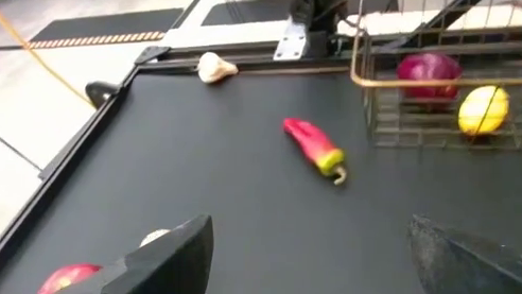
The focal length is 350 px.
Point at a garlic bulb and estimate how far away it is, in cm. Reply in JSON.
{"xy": [214, 68], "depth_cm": 59.4}
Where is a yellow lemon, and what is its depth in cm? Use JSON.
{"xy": [483, 110], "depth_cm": 40.4}
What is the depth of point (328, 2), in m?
0.513
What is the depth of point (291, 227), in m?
0.403
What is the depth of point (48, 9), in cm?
365.7
